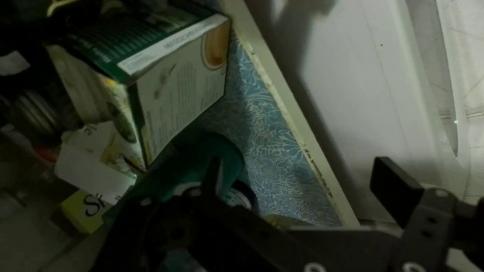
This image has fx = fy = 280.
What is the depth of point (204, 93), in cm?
23.5
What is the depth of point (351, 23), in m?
0.265
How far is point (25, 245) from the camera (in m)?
0.346
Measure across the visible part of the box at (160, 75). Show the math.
Actual size: about 9.8 cm
Edges: (106, 18), (199, 115)
Apparent size = sqrt((199 - 106)^2 + (115 - 18)^2) = 134 px
